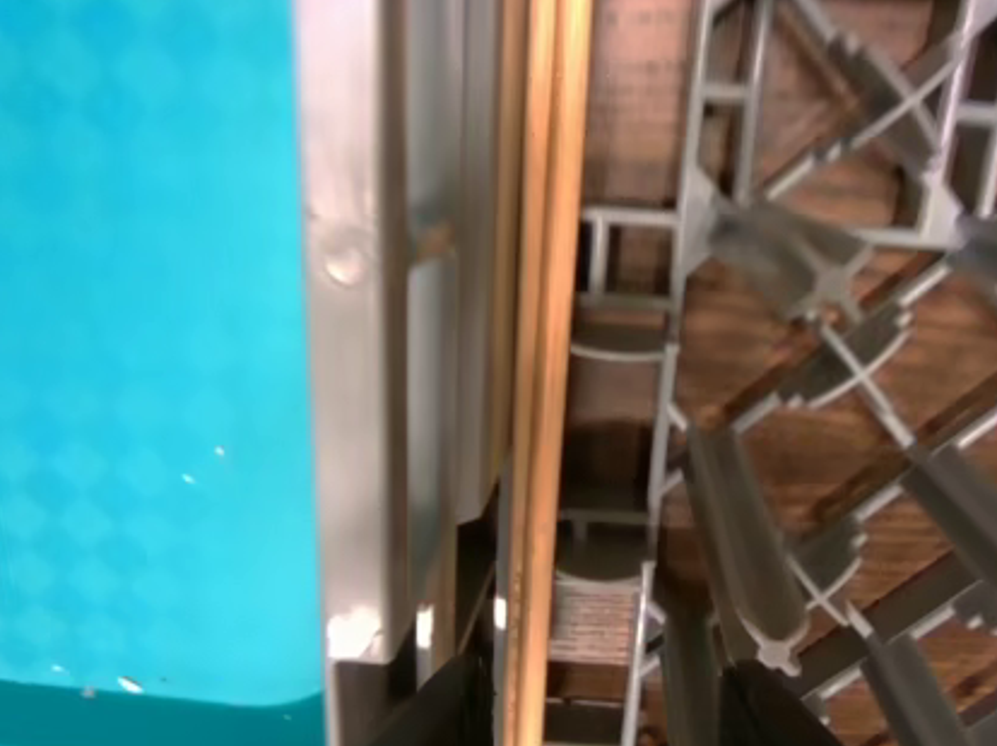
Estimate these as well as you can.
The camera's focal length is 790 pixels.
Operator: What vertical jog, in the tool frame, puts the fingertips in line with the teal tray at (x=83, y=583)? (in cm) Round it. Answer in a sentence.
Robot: Move 6 cm down.
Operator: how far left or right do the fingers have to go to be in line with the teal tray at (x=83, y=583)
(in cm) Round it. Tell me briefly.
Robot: About 14 cm to the left.
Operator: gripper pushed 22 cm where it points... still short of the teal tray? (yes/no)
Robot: no
